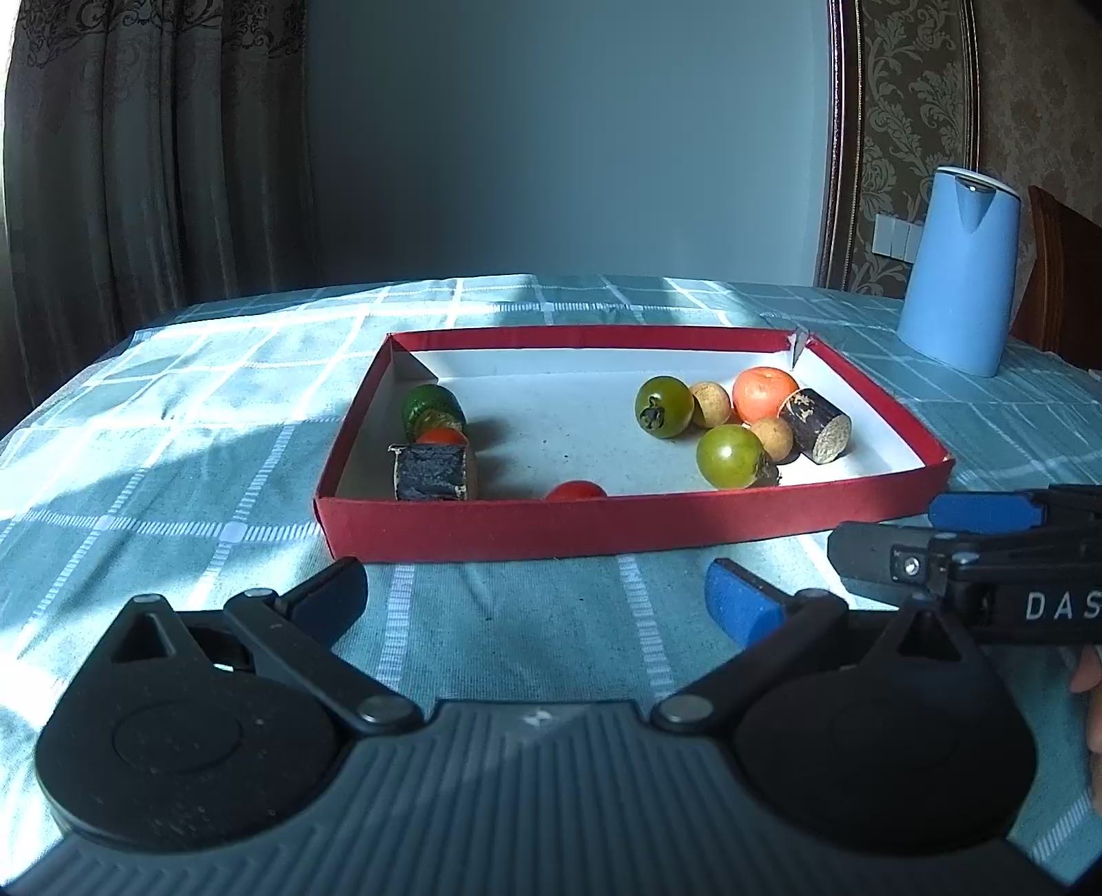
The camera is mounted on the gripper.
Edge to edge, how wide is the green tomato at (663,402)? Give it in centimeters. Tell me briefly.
The true width of the green tomato at (663,402) is 3.2 cm.

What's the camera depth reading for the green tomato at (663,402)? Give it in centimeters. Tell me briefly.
The distance between the lens and the green tomato at (663,402) is 27.0 cm.

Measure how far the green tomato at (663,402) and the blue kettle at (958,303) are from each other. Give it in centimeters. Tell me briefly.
Between the green tomato at (663,402) and the blue kettle at (958,303), the distance is 44.7 cm.

